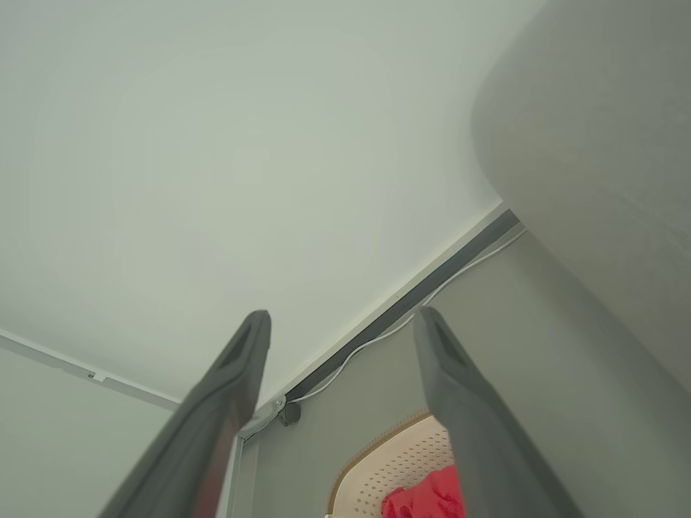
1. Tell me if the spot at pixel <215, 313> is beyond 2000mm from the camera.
Nope.
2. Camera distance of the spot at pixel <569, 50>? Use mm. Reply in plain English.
About 328mm.
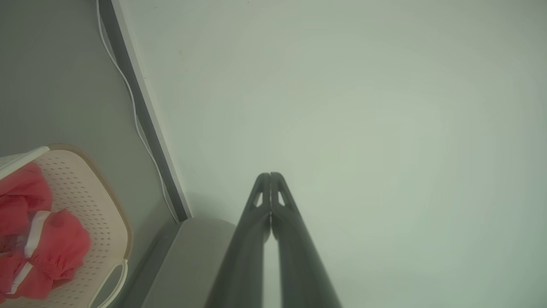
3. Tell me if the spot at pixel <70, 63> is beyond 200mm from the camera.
Yep.
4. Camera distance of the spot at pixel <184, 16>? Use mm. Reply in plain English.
About 578mm.
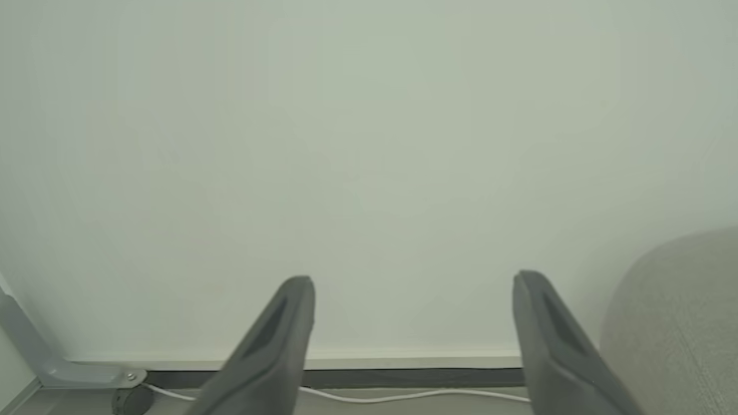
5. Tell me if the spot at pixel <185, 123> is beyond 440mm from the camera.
Yep.
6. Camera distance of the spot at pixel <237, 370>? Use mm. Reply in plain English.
About 82mm.
